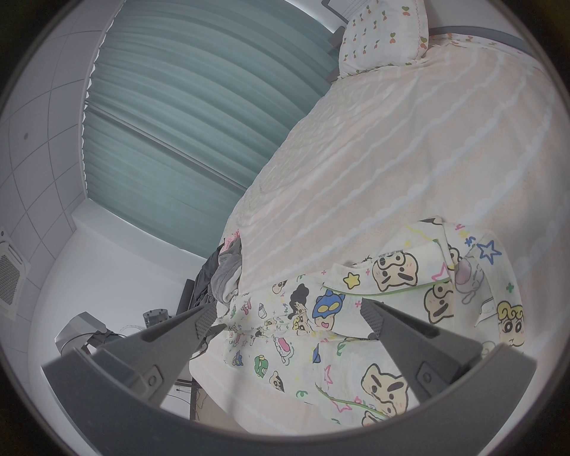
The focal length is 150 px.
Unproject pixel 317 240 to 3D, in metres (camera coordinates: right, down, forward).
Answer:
(0.064, 0.025, 0.300)

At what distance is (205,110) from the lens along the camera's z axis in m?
1.075

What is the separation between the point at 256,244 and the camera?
569 millimetres

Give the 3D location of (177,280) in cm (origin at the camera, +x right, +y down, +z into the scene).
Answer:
(-170.8, 83.8, 207.0)

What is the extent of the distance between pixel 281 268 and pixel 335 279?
18.3 cm

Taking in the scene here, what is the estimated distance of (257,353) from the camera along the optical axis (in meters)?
0.253

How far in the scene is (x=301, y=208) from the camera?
1.332 ft

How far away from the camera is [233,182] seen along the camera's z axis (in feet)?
5.189

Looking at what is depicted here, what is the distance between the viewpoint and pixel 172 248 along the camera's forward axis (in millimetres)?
2217

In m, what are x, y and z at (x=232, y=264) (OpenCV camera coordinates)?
(-0.208, 0.145, 0.583)

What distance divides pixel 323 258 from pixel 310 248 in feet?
0.150

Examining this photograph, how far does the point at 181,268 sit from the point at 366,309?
280.3cm

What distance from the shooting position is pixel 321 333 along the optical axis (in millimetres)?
169

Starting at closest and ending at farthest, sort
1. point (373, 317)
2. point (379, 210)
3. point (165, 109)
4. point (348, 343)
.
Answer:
point (373, 317) → point (348, 343) → point (379, 210) → point (165, 109)

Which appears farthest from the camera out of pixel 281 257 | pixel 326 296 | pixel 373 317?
pixel 281 257

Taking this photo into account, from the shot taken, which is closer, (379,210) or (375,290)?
(375,290)

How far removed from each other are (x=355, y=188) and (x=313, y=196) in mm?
128

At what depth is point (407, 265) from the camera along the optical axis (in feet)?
0.404

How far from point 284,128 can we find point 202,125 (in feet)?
2.553

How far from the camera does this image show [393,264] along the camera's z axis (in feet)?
0.440

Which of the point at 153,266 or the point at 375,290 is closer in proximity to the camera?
the point at 375,290

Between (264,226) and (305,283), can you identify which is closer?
(305,283)

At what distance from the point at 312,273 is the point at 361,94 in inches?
23.64
